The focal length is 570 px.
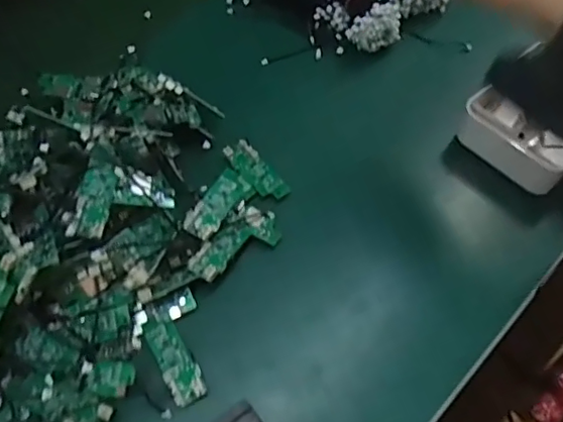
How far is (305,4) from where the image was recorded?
596 mm

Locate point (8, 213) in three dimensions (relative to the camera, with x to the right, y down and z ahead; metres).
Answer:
(-0.185, 0.002, 0.388)

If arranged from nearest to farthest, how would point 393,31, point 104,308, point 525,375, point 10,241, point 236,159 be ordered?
point 10,241 < point 104,308 < point 236,159 < point 393,31 < point 525,375

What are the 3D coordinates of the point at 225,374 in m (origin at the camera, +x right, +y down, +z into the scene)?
(-0.041, 0.120, 0.420)

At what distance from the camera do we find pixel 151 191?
436 millimetres

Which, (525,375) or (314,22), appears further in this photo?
(525,375)

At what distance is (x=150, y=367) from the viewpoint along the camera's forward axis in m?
0.41

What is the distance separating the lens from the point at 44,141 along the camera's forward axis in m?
0.43

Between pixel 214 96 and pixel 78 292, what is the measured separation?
0.23m

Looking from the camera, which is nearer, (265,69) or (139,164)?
(139,164)

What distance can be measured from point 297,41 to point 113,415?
39.0 cm

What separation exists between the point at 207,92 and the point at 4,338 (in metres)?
0.29

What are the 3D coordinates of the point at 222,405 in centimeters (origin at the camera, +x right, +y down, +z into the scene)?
(-4.2, 13.8, 40.7)

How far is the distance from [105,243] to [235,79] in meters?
0.23

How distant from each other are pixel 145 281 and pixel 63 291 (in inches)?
2.33

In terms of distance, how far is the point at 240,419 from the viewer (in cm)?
39.8

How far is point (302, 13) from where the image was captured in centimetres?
59.5

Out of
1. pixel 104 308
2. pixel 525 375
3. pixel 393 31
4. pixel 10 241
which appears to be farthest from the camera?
pixel 525 375

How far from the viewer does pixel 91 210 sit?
412 mm

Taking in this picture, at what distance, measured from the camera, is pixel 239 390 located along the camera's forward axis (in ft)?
1.36

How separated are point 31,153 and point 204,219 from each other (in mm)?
135

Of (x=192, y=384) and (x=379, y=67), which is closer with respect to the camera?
(x=192, y=384)

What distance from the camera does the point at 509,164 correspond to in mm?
500
